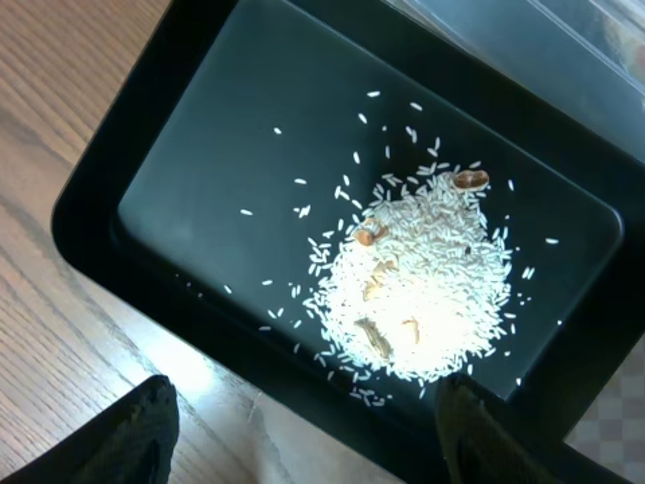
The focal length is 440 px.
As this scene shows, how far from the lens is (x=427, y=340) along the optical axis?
24.6 cm

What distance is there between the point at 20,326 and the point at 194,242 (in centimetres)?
12.2

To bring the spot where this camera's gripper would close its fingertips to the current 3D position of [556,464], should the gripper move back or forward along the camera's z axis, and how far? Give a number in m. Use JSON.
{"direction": "back", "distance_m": 0.036}

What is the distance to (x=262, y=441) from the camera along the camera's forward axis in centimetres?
25.9

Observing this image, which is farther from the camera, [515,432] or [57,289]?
[57,289]

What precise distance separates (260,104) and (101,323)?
16.0 centimetres

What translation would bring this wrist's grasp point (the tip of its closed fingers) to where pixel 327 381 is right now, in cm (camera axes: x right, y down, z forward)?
(0.8, 4.6, 15.7)

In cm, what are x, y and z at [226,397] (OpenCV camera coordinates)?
(-5.8, 9.3, 25.7)

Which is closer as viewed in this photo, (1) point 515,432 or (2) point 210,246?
(1) point 515,432

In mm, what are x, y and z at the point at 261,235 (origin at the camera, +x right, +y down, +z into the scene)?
(-35, -3, 247)

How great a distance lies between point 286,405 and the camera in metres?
0.21

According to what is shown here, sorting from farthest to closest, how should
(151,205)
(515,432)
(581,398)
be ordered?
(151,205) > (581,398) > (515,432)

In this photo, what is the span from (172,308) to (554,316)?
21.1 cm

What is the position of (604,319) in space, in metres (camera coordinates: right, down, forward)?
(0.145, 0.040, 0.231)

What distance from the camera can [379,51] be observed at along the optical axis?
0.23 metres

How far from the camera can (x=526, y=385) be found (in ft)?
0.82

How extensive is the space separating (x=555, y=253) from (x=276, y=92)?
0.583 ft

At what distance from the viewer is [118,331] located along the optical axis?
0.26 m

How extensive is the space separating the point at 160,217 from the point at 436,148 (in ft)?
0.52

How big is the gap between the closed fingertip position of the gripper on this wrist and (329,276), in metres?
0.15

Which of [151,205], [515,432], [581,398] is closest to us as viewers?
[515,432]

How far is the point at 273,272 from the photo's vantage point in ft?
0.81

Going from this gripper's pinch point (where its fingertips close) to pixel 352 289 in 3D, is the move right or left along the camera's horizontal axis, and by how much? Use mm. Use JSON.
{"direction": "right", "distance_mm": 22}

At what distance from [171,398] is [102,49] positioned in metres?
0.23

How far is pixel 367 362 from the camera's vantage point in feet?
0.82

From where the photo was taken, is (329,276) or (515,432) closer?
(515,432)

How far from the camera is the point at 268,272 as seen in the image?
0.815 feet
